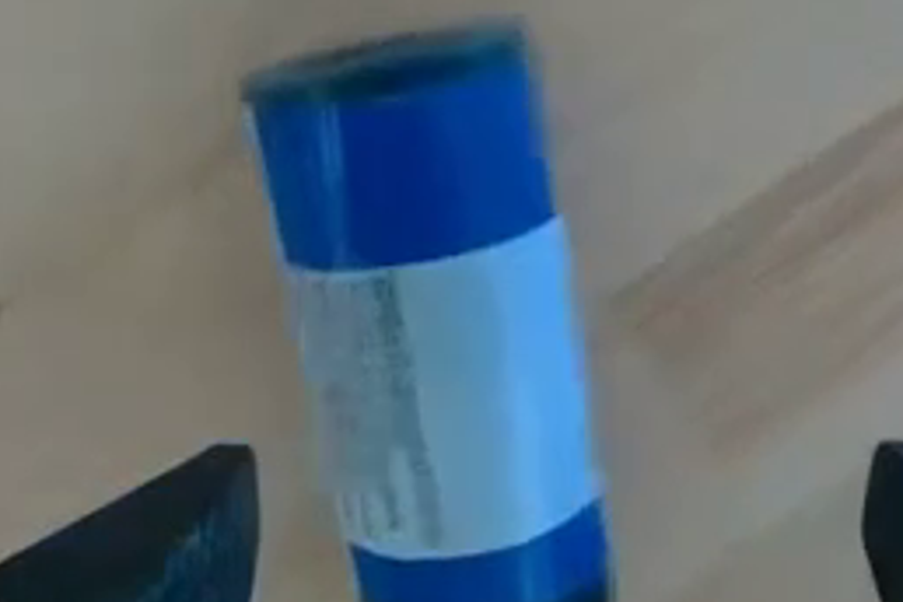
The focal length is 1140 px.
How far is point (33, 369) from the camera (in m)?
0.156
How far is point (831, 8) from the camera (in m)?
0.161
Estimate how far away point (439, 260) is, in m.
0.125
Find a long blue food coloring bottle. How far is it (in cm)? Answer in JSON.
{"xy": [435, 460], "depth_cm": 13.3}
